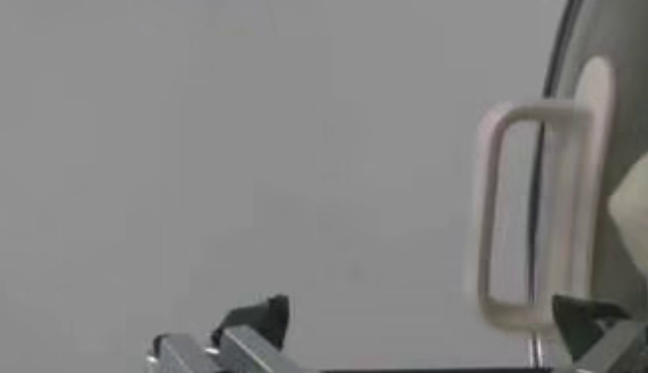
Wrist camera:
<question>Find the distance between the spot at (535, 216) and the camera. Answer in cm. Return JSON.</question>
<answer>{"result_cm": 38.1}</answer>
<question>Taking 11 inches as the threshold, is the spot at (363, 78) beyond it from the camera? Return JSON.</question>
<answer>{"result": true}</answer>
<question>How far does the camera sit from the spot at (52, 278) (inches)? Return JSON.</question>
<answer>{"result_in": 23.4}</answer>
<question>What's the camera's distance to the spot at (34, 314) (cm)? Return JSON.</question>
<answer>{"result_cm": 59.6}</answer>
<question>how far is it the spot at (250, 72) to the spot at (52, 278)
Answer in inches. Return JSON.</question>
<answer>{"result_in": 9.7}</answer>
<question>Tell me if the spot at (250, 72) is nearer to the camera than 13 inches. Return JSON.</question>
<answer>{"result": false}</answer>
